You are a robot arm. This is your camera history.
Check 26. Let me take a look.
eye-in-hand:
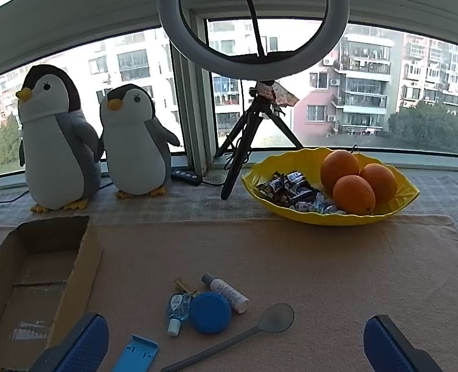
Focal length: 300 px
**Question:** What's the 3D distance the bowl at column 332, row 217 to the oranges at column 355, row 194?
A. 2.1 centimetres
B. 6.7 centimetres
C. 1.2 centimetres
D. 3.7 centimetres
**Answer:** B

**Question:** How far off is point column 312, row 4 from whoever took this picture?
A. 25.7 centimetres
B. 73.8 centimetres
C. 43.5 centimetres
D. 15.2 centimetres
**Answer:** C

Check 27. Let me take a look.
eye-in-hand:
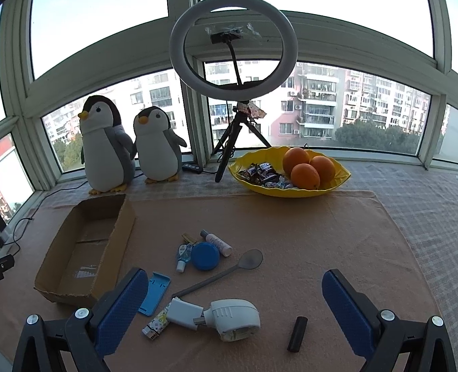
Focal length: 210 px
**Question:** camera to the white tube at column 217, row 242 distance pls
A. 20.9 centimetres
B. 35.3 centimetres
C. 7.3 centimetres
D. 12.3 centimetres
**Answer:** B

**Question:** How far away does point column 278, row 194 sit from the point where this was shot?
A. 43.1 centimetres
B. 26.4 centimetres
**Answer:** A

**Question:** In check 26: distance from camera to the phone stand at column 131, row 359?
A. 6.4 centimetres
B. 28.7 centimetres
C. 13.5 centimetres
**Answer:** B

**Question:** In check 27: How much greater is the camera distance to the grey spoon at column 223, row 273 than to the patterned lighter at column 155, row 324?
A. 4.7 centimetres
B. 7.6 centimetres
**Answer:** B

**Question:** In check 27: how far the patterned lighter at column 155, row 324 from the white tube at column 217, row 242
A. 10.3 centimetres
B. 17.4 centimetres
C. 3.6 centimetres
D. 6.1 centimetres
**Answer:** B

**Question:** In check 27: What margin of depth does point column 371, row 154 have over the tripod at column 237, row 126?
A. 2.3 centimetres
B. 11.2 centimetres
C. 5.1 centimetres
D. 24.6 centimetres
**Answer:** B

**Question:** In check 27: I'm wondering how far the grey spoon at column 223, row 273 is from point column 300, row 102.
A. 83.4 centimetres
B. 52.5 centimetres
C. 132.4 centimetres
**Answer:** B

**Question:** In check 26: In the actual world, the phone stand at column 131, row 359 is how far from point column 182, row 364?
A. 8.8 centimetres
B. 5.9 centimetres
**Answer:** B

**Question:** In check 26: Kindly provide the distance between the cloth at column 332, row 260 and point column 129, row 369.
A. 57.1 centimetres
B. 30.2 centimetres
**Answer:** B

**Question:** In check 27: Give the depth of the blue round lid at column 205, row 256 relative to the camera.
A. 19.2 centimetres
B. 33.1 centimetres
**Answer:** B

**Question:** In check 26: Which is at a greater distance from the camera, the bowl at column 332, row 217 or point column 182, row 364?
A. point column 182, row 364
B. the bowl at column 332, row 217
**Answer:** B

